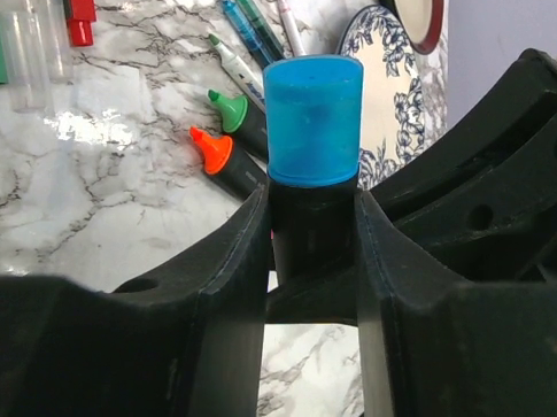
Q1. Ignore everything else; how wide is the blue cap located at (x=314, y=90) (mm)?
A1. 27 millimetres

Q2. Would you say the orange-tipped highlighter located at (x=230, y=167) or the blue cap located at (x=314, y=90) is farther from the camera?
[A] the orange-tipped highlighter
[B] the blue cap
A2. [A] the orange-tipped highlighter

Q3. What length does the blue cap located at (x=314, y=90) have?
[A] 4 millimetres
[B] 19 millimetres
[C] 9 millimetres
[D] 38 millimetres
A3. [D] 38 millimetres

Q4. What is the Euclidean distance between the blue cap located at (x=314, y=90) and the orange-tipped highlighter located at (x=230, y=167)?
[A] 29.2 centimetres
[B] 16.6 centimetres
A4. [B] 16.6 centimetres

